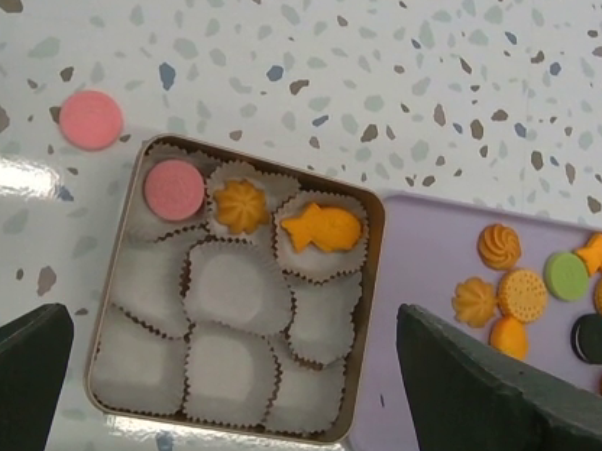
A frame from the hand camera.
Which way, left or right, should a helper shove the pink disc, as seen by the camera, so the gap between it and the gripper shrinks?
right

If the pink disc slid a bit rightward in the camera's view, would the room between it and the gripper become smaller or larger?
smaller

